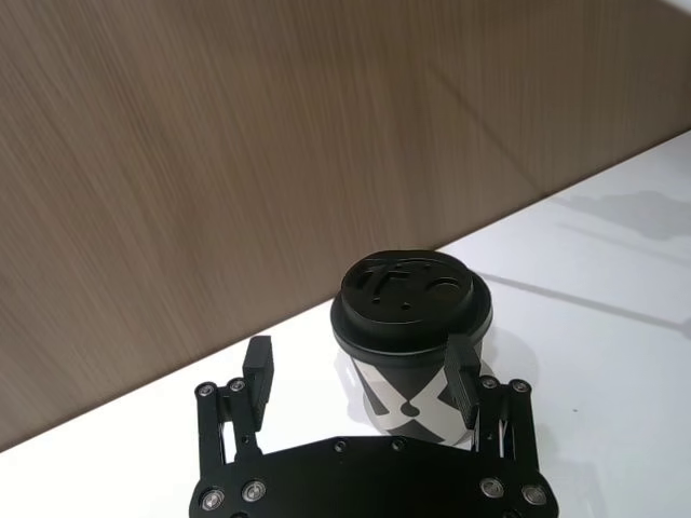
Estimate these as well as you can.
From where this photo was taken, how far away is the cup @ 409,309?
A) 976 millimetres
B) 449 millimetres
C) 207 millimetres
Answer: C)
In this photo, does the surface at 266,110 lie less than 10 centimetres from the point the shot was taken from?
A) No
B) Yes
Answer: A)
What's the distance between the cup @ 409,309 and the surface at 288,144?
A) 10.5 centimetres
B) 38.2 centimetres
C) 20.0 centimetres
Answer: C)
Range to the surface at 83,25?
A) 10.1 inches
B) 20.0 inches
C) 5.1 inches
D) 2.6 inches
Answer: A)
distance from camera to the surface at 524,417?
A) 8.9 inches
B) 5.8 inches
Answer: B)
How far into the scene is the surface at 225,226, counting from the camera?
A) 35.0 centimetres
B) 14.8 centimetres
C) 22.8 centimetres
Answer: A)
